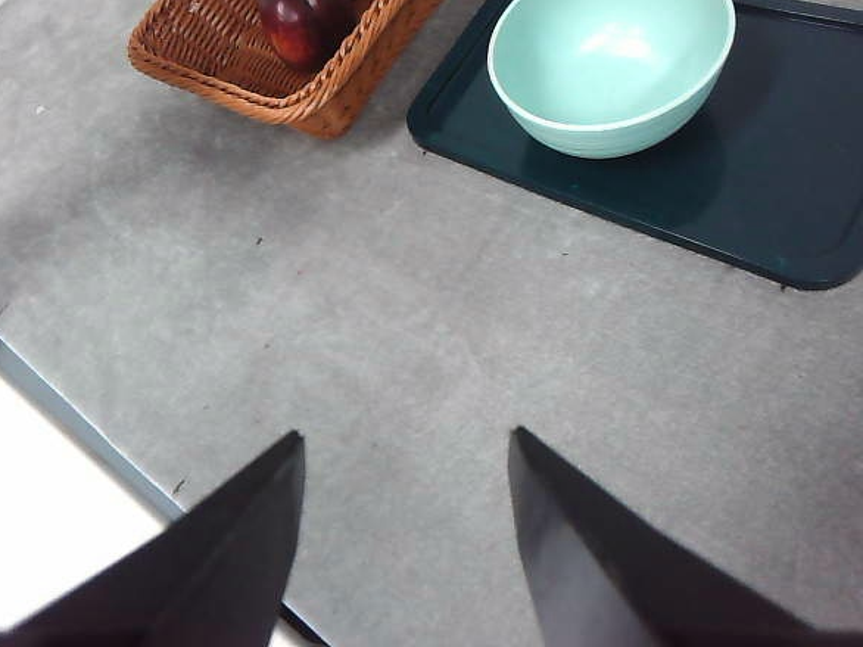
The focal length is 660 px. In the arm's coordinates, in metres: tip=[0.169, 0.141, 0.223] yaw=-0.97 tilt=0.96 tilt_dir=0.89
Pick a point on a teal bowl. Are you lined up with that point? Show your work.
Teal bowl: pixel (606, 56)
Going straight down, the gripper lands at: (576, 589)
Offset right in the image ≈ 0.054 m
Offset up in the image ≈ 0.283 m
Image right, in the arm's axes = (cos(yaw), sin(yaw)) = (cos(-0.97), sin(-0.97)) = (0.565, -0.825)
Image up, in the arm's axes = (-sin(yaw), cos(yaw)) = (0.825, 0.565)
Move = offset right × image right + offset up × image up = 0.054 × (0.565, -0.825) + 0.283 × (0.825, 0.565) = (0.264, 0.115) m
Goal = tip + move = (0.169, 0.141) + (0.264, 0.115) = (0.433, 0.256) m
Distance to move = √(0.264² + 0.115²) = 0.288 m
Lined up (within 0.02 m)? 0.288 ≥ 0.02, so no
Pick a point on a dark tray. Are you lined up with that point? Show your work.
Dark tray: pixel (756, 186)
Going straight down, the gripper lands at: (576, 589)
Offset right in the image ≈ 0.111 m
Offset up in the image ≈ 0.182 m
Image right, in the arm's axes = (cos(yaw), sin(yaw)) = (cos(-0.97), sin(-0.97)) = (0.565, -0.825)
Image up, in the arm's axes = (-sin(yaw), cos(yaw)) = (0.825, 0.565)
Move = offset right × image right + offset up × image up = 0.111 × (0.565, -0.825) + 0.182 × (0.825, 0.565) = (0.213, 0.011) m
Goal = tip + move = (0.169, 0.141) + (0.213, 0.011) = (0.382, 0.152) m
Distance to move = √(0.213² + 0.011²) = 0.213 m
Lined up (within 0.02 m)? 0.213 ≥ 0.02, so no
